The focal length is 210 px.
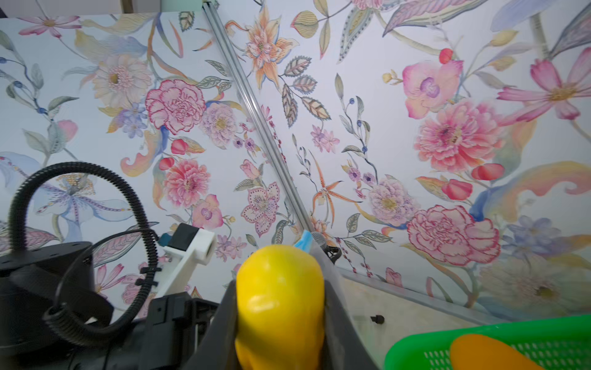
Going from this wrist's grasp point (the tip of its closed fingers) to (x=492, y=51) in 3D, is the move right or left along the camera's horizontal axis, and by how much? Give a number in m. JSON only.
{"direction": "right", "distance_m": 0.272}

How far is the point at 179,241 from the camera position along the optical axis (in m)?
0.236

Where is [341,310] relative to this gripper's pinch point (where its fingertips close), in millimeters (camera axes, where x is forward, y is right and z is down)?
(-21, 19, -6)

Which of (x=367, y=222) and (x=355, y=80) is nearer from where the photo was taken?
(x=355, y=80)

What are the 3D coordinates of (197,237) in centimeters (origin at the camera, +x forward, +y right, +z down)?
(24.2, -10.7, 6.6)

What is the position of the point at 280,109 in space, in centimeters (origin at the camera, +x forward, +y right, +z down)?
(64.3, -2.4, -19.6)

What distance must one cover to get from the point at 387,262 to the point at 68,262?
0.615 m

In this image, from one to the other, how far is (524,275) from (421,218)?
0.535ft

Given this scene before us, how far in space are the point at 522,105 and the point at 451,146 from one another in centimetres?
9.1

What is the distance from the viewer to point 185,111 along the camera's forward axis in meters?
0.627

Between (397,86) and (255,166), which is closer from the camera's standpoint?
(397,86)

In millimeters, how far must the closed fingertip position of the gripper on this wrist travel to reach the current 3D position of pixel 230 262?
613

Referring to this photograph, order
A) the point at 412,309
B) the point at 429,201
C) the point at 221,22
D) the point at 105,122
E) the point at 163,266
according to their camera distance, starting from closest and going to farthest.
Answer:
the point at 163,266
the point at 429,201
the point at 412,309
the point at 105,122
the point at 221,22

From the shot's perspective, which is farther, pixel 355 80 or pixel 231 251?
pixel 231 251

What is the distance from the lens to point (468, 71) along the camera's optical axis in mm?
298

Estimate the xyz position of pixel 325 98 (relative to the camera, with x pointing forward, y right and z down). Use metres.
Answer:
(0.503, 0.089, -0.179)

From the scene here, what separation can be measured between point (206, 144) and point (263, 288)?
0.642 metres

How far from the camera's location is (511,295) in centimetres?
37.1

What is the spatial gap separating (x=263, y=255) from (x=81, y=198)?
62.2 cm

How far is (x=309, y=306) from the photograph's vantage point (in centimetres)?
7.3

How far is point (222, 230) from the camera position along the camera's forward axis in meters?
0.644

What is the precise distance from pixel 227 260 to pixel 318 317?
0.632m

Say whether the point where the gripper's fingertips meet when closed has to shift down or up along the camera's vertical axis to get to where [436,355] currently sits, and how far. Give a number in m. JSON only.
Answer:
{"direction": "down", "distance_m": 0.196}

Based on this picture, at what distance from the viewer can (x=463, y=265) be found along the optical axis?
413 mm

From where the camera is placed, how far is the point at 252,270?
3.10 inches

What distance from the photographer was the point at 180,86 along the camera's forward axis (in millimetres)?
629

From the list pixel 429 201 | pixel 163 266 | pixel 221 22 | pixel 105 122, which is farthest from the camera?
pixel 221 22
